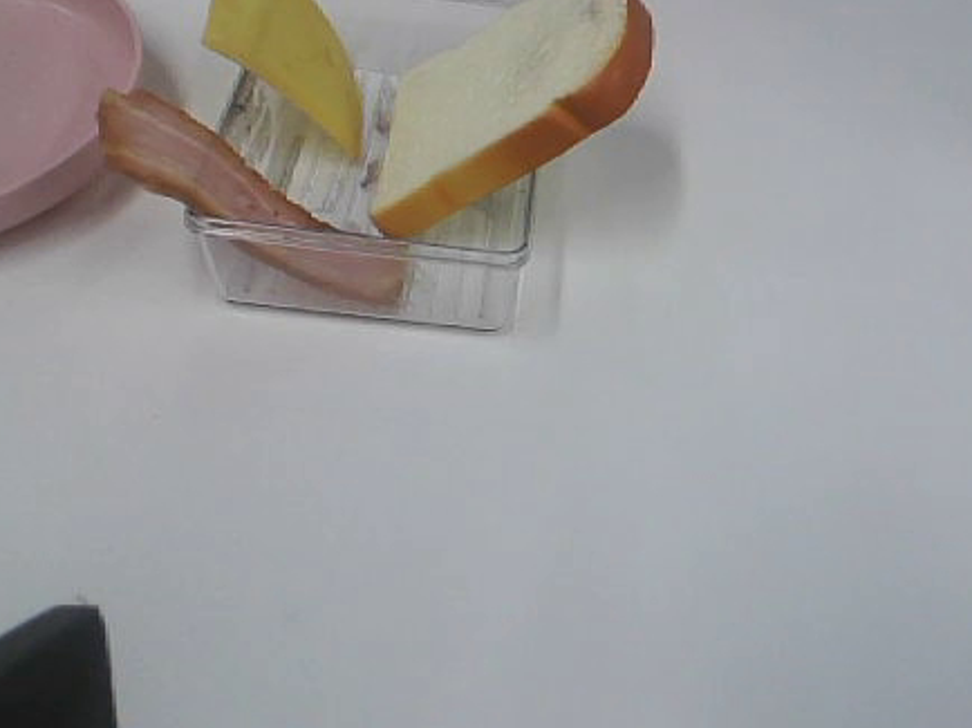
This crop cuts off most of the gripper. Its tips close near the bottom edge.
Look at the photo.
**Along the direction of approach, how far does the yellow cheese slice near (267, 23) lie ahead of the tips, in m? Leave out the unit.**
0.420

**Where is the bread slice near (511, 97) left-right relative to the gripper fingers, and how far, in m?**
left: 0.017

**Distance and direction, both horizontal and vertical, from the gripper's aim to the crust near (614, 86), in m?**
right: 0.023; up: 0.033

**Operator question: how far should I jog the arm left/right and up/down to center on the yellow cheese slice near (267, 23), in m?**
left: 0.124; up: 0.052

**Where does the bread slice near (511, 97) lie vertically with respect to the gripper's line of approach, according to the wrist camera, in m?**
up: 0.027

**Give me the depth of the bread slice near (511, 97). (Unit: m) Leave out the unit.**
0.451

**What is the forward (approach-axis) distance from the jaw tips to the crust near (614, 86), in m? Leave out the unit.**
0.340

